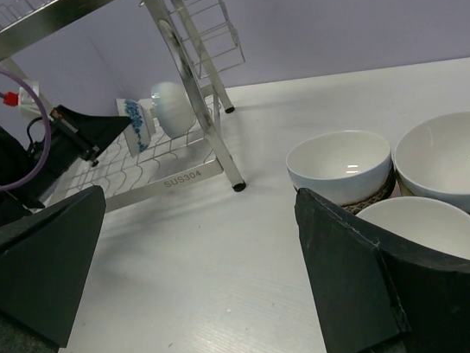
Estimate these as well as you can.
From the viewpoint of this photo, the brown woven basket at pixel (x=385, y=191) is thirty-seven centimetres away.
